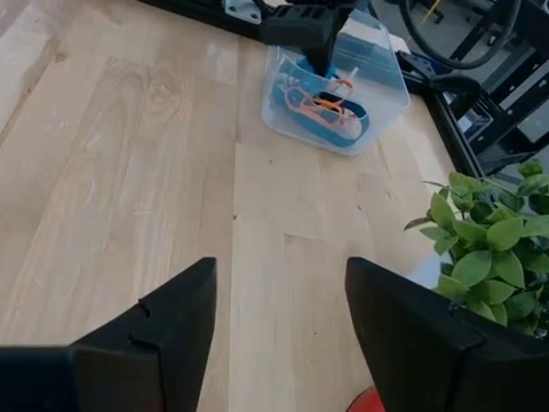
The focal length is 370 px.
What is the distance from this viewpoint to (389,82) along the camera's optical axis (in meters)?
0.42

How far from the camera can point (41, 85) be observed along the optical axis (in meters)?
0.31

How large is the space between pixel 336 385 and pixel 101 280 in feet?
0.58

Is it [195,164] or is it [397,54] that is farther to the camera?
[397,54]

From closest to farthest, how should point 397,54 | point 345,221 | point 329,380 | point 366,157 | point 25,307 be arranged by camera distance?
point 25,307 → point 329,380 → point 345,221 → point 366,157 → point 397,54

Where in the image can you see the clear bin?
[380,96]

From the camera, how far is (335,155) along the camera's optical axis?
41.5 centimetres

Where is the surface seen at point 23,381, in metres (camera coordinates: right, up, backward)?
(-0.024, -0.017, -0.034)

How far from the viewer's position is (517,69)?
2.08 m

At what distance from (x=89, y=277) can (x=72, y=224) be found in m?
0.04

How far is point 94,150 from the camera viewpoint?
292mm

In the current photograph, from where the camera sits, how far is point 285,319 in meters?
0.27

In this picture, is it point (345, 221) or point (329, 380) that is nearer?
point (329, 380)

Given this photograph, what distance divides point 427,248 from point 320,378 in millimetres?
190

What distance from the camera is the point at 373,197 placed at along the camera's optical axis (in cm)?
39.7

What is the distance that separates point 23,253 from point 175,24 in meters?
0.34

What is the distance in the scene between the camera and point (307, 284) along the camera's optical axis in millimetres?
299

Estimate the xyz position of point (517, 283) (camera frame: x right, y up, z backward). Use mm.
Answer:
(133, -43, -213)
